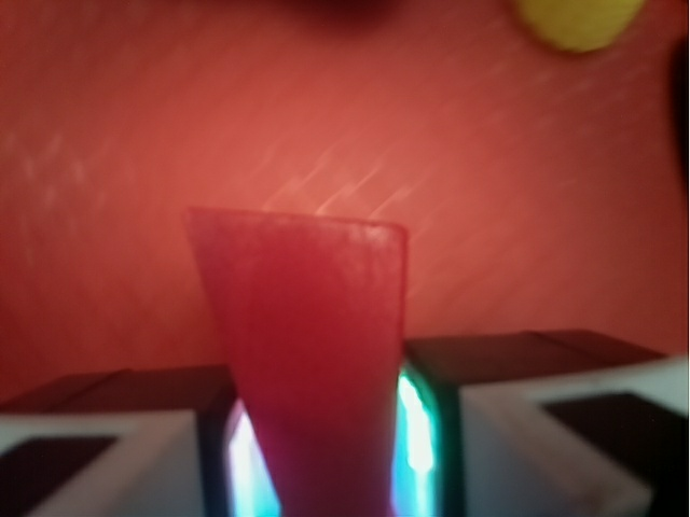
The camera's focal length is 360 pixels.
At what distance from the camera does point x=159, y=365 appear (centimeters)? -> 7.3
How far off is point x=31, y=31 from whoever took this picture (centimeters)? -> 7.2
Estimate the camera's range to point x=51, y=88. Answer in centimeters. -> 7.2
